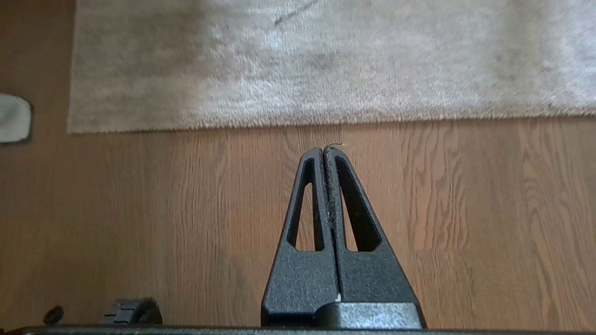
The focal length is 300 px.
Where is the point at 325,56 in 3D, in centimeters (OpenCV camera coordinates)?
(6.1, -25.4, 66.0)

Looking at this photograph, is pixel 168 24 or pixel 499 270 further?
pixel 168 24

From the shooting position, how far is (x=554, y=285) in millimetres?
594

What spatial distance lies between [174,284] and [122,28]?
58.9cm

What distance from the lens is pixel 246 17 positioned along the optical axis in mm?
679

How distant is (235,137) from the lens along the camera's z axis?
2.146ft

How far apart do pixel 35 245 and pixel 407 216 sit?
0.79 meters

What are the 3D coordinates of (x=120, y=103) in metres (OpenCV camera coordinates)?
(-0.395, -0.149, 0.663)

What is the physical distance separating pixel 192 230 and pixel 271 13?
0.52 meters

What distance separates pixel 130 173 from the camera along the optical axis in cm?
65.2

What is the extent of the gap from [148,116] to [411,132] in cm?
57.3

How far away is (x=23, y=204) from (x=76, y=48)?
0.37 metres

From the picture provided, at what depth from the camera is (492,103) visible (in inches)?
25.08

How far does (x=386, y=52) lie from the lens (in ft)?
2.16

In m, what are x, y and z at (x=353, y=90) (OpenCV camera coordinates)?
(0.121, -0.173, 0.648)

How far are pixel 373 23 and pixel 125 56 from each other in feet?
1.85

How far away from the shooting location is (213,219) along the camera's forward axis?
24.92 inches

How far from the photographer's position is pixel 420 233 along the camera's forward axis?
60.7 cm

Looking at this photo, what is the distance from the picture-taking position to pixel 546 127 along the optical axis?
634 mm

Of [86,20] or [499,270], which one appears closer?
[499,270]
